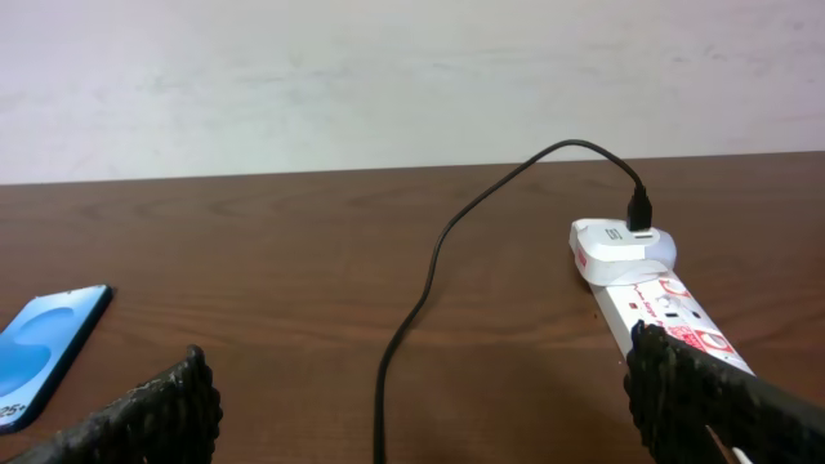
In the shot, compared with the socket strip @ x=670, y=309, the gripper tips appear lower.
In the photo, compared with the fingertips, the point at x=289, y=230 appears higher.
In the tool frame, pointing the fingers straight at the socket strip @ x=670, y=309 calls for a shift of 187 mm to the right and 105 mm down.
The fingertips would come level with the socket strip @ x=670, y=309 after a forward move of 177 mm.
